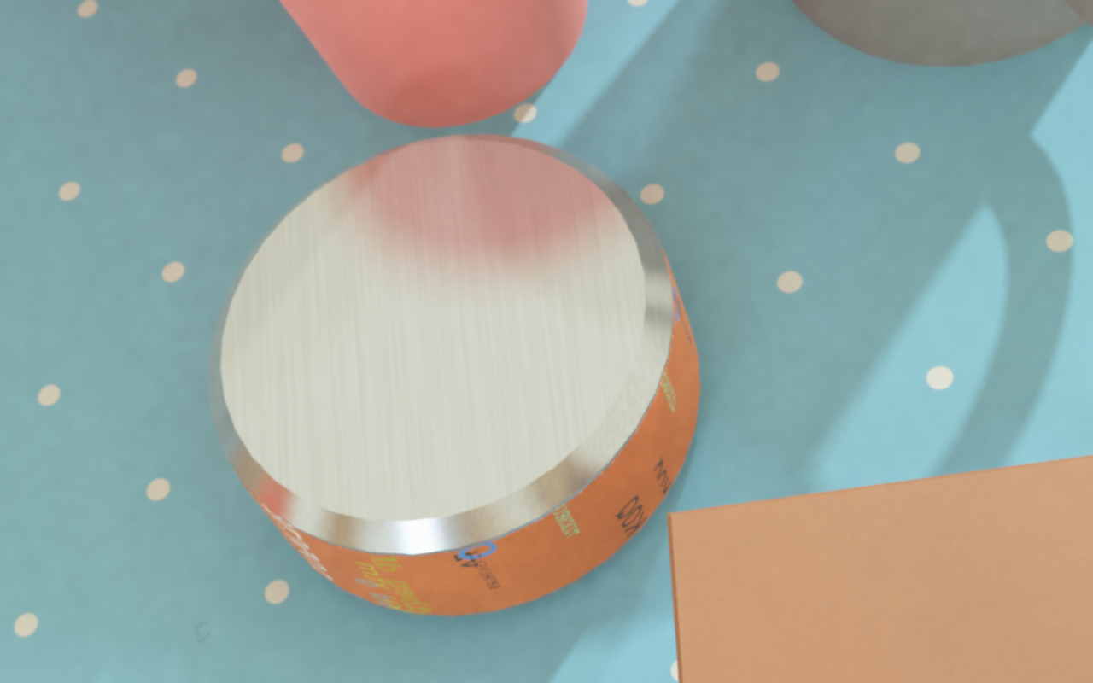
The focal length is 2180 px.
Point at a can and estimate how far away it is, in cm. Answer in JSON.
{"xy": [457, 375], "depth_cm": 37.3}
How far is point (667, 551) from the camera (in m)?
0.386
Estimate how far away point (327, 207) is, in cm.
39.8
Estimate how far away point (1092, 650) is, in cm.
30.9
